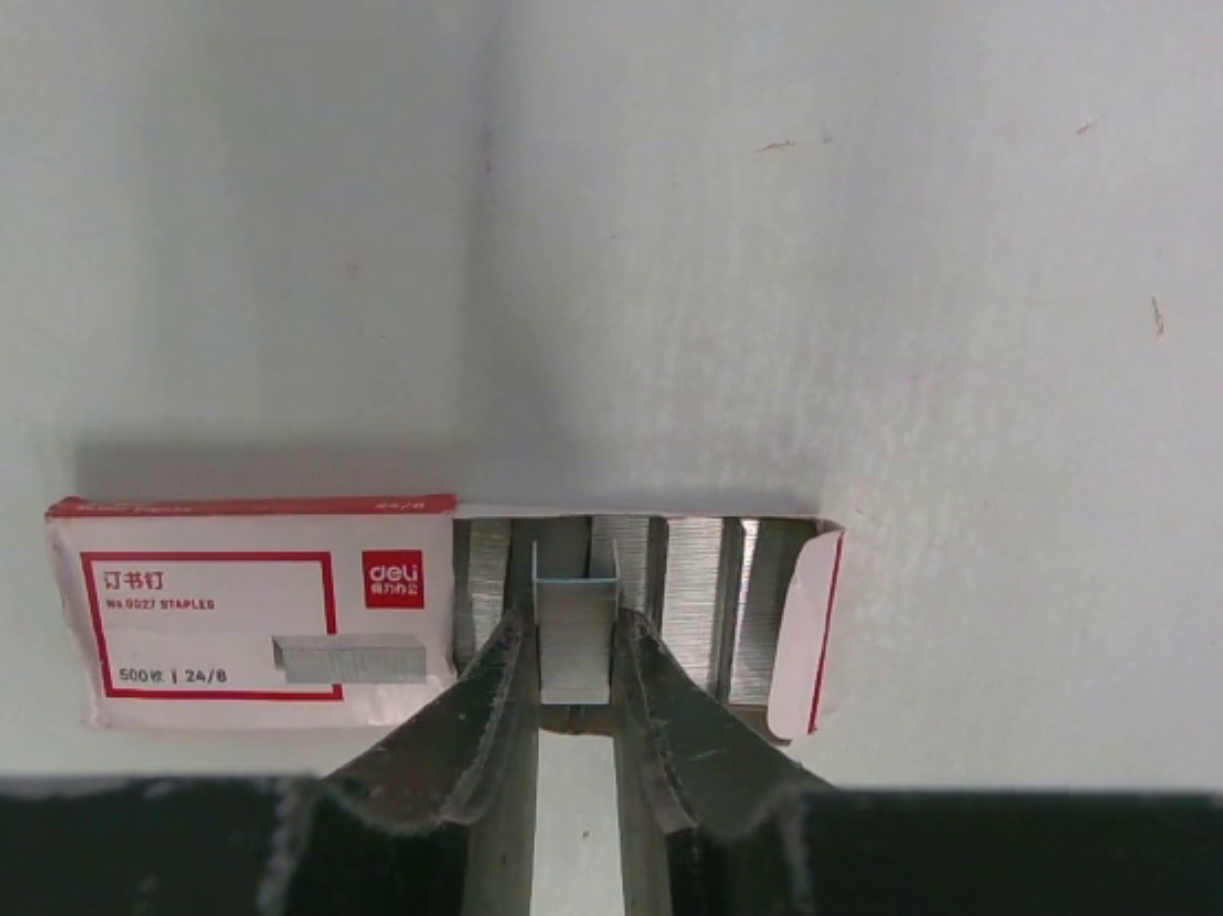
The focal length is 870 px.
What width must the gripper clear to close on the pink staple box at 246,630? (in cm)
4.0 cm

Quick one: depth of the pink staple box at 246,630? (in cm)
14.4 cm

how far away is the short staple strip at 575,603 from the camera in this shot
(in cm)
14.6 cm

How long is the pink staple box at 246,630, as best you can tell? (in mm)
66 mm

